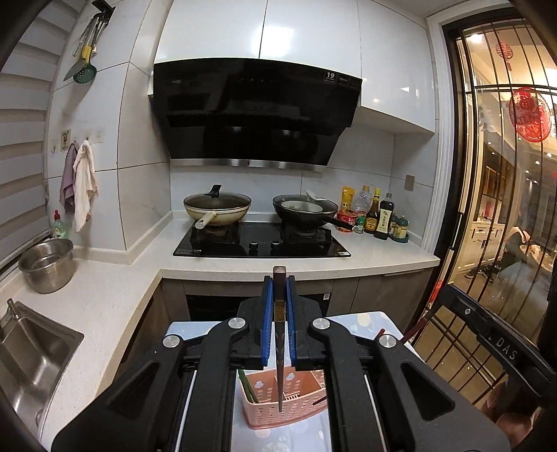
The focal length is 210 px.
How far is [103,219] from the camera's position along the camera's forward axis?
0.600 m

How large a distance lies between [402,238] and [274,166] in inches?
34.14

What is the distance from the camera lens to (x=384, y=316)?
61.2 centimetres

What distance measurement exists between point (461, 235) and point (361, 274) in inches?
24.49

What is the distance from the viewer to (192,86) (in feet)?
2.261

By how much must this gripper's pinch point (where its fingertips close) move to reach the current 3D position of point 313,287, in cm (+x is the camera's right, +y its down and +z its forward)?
(13.6, 21.0, 69.1)

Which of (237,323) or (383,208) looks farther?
(383,208)

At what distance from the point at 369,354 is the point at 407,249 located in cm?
118.5

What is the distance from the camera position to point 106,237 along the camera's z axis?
2.041ft

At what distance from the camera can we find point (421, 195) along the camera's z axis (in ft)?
3.486

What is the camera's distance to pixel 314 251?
0.934 m

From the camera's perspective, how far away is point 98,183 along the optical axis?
556 millimetres

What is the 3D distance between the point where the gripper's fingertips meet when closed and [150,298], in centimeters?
65.8

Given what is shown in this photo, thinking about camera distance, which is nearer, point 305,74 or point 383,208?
point 305,74

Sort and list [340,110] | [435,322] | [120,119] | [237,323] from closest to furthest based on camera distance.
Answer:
[237,323]
[120,119]
[340,110]
[435,322]

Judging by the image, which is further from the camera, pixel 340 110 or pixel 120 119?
pixel 340 110

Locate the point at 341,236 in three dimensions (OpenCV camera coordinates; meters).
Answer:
(0.348, 0.063, 1.158)

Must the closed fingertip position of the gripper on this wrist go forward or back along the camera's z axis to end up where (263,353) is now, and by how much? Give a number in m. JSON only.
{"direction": "back", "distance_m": 0.067}

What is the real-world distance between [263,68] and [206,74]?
0.742ft

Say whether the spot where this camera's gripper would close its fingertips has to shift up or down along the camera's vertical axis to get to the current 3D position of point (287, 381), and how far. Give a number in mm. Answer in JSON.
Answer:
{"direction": "down", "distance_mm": 252}

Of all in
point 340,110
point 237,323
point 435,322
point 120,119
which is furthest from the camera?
point 435,322

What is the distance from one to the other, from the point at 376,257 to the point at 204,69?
43.91 inches

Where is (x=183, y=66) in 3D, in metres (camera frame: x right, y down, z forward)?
(-0.386, -0.639, 0.622)

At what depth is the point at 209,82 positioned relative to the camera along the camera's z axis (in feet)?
2.275

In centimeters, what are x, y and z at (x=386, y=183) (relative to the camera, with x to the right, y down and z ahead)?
(76.4, -29.9, 137.4)

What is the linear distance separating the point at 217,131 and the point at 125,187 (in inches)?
21.09

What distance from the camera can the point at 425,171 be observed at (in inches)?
39.86
